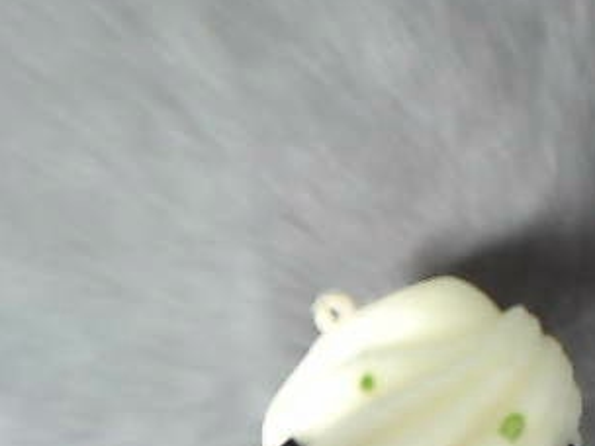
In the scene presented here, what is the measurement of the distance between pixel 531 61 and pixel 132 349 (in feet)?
0.285

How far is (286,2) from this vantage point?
0.471 feet

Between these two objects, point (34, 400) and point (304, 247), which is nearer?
point (304, 247)

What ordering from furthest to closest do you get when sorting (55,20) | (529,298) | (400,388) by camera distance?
(55,20) → (529,298) → (400,388)

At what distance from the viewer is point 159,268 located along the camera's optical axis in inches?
6.29

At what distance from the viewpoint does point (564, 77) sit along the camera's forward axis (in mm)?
130

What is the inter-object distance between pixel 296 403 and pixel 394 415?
15 mm

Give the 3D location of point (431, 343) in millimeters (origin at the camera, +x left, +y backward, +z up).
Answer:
(-17, -111, -15)

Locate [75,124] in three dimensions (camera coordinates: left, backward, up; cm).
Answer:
(3.8, -16.1, 1.7)

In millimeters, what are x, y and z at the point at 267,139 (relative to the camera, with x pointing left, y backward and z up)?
(5, -149, 14)

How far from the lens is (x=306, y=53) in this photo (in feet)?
0.472

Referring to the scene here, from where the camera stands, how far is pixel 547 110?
0.131 metres

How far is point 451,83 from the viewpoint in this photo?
0.136 m

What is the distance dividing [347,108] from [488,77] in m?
0.023

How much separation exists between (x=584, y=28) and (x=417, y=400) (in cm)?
6.1

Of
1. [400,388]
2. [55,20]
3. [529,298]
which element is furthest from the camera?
[55,20]

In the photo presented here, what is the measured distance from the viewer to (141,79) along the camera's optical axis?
155 millimetres

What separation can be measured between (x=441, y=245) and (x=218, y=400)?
5.0cm

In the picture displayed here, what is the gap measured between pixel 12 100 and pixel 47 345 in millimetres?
45

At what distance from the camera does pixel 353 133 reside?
0.470ft

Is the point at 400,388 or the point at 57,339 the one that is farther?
the point at 57,339

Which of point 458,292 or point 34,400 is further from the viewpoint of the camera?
point 34,400

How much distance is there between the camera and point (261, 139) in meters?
0.149
